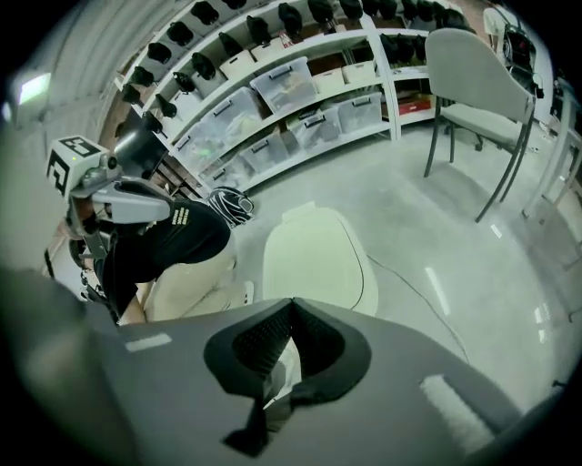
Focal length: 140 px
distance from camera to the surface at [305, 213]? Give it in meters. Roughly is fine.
That's 0.36 m.
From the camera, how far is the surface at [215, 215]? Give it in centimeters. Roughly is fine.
That's 57 cm.
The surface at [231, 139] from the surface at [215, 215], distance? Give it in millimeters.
Close to 835 mm.
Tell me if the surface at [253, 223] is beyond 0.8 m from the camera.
Yes.
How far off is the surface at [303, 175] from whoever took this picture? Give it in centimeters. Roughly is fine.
It's roughly 130 cm from the lens.
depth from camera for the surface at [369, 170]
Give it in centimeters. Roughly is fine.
The camera is 93 cm from the surface at [369, 170].
